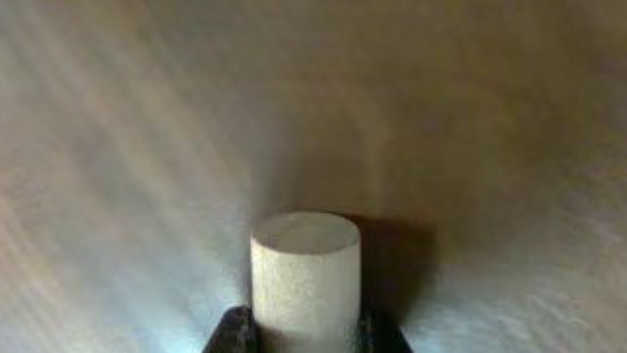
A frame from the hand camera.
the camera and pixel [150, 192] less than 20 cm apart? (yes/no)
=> Yes.
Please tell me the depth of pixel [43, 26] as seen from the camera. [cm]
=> Roughly 9.3 cm.
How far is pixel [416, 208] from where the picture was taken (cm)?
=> Roughly 9.7 cm.
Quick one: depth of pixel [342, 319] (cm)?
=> Roughly 8.9 cm.
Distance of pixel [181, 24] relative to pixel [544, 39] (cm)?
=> Roughly 5.2 cm.
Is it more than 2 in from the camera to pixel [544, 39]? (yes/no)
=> Yes.
